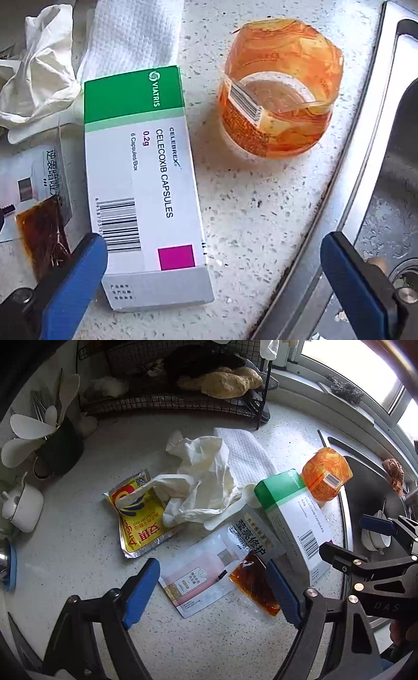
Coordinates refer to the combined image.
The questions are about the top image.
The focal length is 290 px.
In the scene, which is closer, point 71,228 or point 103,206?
point 103,206

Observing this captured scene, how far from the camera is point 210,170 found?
16.6cm

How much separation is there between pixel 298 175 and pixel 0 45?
0.302 metres

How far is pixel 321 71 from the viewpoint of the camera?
0.376 ft

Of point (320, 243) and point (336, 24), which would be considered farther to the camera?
point (336, 24)

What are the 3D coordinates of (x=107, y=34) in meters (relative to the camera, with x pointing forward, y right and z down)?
(0.191, -0.077, -0.100)

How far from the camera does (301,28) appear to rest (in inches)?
4.84

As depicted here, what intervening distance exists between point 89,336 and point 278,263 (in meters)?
0.120

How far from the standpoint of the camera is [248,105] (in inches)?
4.81

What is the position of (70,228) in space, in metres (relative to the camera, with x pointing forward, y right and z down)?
(0.160, -0.084, 0.037)

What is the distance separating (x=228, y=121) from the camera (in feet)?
0.481

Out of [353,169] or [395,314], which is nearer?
[395,314]

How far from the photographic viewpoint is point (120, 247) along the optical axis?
132 millimetres

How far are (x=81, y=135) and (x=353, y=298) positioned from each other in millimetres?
177

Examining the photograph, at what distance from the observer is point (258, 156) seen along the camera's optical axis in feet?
0.546

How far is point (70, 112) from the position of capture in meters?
0.172

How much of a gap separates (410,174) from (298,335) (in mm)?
305

